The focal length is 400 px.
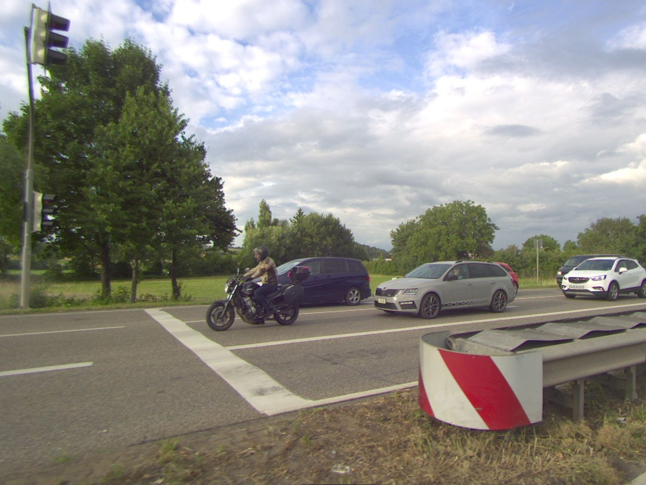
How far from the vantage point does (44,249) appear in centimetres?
2047

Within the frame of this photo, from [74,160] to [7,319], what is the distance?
35.2 ft

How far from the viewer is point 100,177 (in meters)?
17.9

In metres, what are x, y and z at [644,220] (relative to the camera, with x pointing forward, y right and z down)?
(37.78, 31.77, -2.11)

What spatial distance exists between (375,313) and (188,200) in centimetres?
1093

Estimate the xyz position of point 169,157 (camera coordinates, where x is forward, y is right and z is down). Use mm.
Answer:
(20267, -7629, -4050)

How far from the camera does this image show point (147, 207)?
56.5 feet

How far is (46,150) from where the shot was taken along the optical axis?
19211 mm

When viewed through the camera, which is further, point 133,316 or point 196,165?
point 196,165

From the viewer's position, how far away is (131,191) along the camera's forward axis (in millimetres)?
16955

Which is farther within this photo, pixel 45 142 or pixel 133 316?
pixel 45 142

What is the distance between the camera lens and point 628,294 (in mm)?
15164

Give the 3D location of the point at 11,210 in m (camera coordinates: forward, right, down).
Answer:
(15.13, -11.38, -1.11)

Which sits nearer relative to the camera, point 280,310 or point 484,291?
point 280,310

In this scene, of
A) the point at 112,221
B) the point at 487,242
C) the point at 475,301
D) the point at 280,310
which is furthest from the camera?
the point at 487,242

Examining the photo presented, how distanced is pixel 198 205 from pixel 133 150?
11.3 feet

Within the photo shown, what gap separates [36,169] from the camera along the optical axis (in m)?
16.0

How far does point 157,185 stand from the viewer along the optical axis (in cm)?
1719

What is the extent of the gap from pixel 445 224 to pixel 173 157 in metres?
62.9

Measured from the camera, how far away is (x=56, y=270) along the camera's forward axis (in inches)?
2405

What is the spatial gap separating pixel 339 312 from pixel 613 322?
695 cm

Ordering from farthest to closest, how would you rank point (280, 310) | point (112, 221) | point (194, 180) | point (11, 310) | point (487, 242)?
1. point (487, 242)
2. point (194, 180)
3. point (112, 221)
4. point (11, 310)
5. point (280, 310)

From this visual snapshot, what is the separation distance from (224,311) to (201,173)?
572 inches
